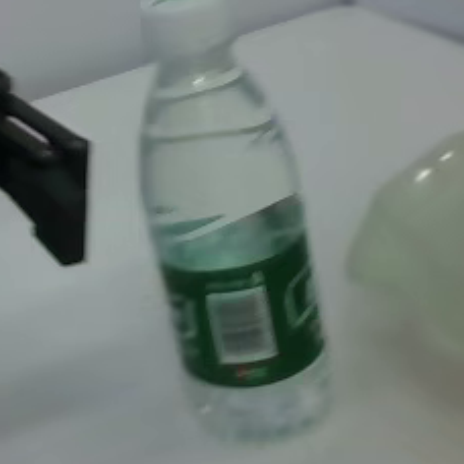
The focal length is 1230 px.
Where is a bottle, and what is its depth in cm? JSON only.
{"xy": [218, 176], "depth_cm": 44.1}
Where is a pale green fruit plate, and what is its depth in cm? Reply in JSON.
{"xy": [446, 243], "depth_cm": 54.1}
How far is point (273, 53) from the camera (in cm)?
89.3
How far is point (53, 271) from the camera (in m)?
0.655
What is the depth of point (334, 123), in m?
0.761
